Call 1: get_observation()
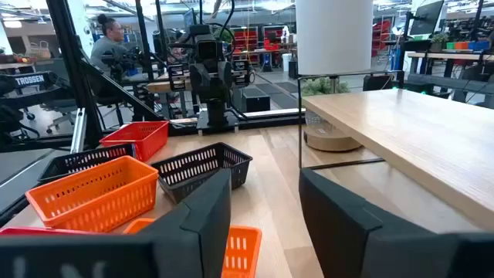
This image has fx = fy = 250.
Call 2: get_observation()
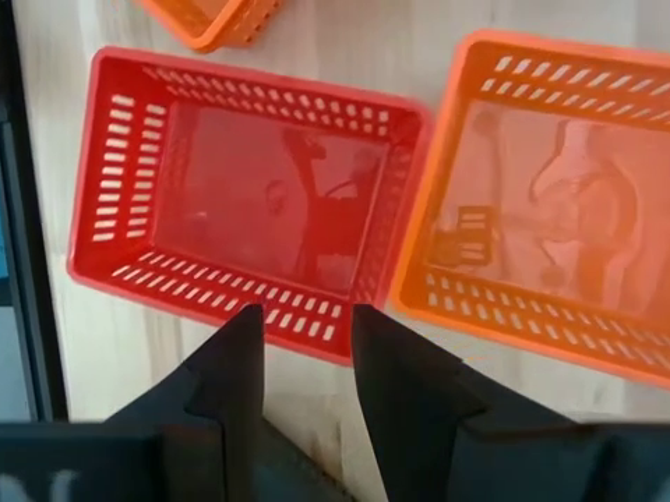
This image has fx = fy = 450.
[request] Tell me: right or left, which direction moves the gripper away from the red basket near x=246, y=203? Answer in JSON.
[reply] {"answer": "right"}
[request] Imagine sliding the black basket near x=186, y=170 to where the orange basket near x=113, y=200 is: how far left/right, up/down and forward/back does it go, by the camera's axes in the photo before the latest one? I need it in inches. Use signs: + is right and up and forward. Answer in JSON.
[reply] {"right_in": -2.8, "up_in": -1.1, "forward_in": -5.2}
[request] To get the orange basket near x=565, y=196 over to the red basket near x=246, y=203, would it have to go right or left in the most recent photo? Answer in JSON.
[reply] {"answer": "left"}
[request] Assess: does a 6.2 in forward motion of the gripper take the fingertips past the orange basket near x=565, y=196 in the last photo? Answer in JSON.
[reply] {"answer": true}
